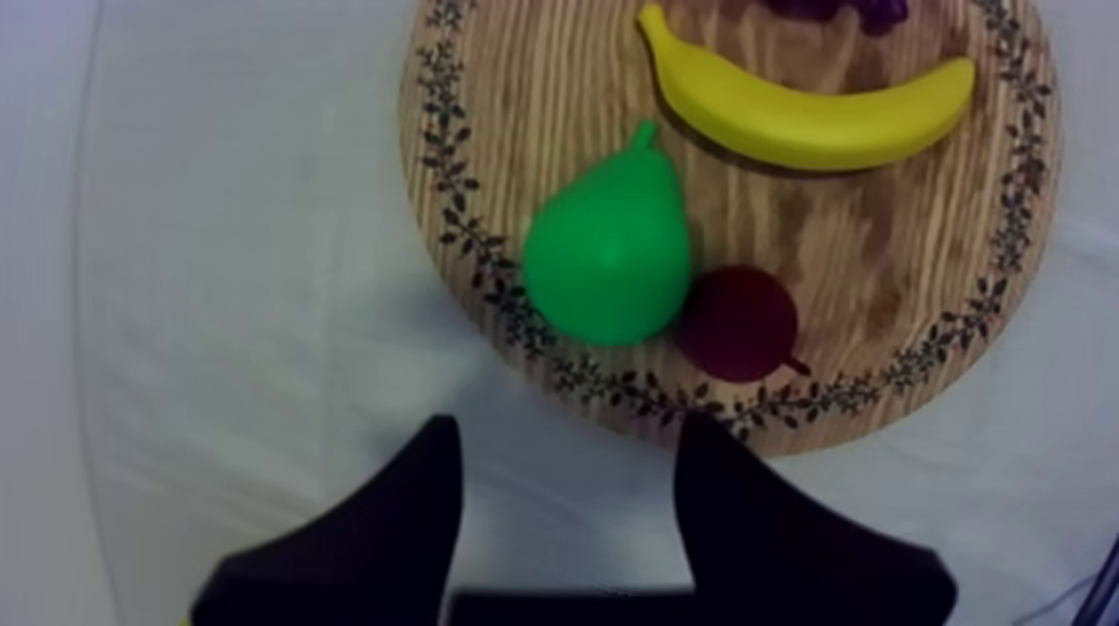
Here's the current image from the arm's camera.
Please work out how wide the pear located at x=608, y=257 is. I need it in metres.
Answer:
0.075 m
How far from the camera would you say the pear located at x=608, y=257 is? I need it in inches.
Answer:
9.8 in
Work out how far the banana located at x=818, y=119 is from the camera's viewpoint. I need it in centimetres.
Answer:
24.1 cm
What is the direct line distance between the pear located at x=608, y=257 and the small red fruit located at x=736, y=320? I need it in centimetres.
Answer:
6.1 cm
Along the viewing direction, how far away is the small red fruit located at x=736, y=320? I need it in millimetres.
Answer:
260 mm
